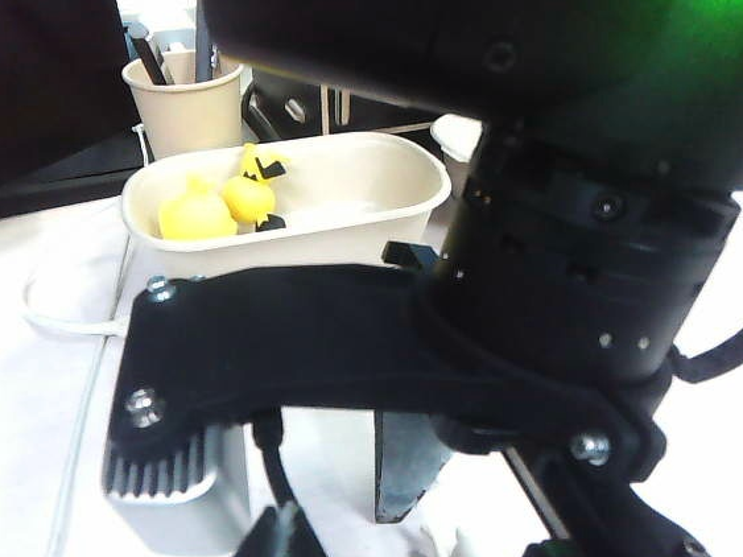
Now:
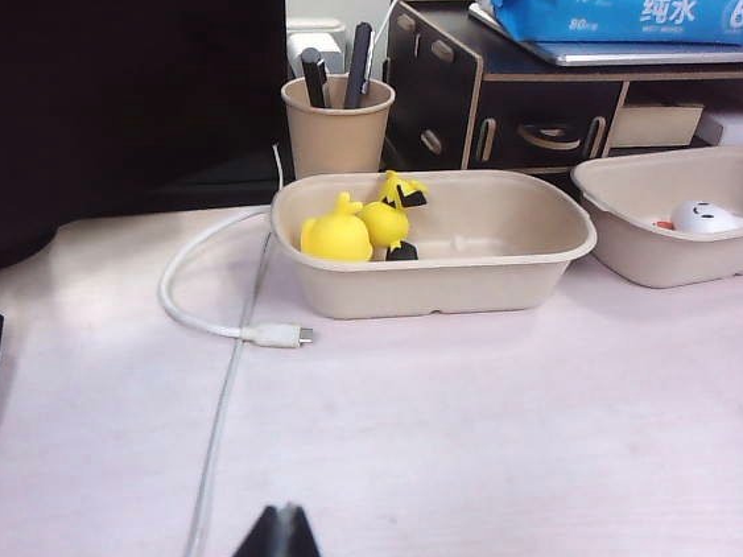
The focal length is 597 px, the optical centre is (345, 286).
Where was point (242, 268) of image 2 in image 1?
[104, 263]
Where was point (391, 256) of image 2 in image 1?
[258, 230]
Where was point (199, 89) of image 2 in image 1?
[27, 78]
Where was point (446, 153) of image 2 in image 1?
[311, 121]
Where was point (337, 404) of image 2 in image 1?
hidden
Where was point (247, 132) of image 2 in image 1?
[93, 119]
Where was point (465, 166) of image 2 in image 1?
[326, 132]
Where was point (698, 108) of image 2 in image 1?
hidden
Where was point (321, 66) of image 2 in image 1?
[151, 42]
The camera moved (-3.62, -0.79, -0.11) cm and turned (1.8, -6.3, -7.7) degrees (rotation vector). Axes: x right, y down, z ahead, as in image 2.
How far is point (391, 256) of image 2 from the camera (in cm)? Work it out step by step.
Match in image 1: (258, 230)
Lens distortion: small
Corrected for the turn = (258, 230) rotated by (-1.8, 6.3, 7.7) degrees = (331, 243)
Disparity in x = 331 - 391 = -60 px
Pixels from centre = 331 - 345 = -14 px
Depth = (focal length * move right - pixels from centre * move ahead) / disparity = (597 * (-3.62) - (-14) * (-0.11)) / (-60) = (-2161.14 - 1.54) / (-60) = -2162.68 / (-60) = 36.0 cm
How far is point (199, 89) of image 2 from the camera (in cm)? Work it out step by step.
Match in image 1: (27, 78)
Lens distortion: small
Corrected for the turn = (27, 78) rotated by (-1.8, 6.3, 7.7) degrees = (137, 74)
Disparity in x = 137 - 199 = -62 px
Pixels from centre = 137 - 345 = -208 px
Depth = (focal length * move right - pixels from centre * move ahead) / disparity = (597 * (-3.62) - (-208) * (-0.11)) / (-62) = (-2161.14 - 22.88) / (-62) = -2184.02 / (-62) = 35.2 cm
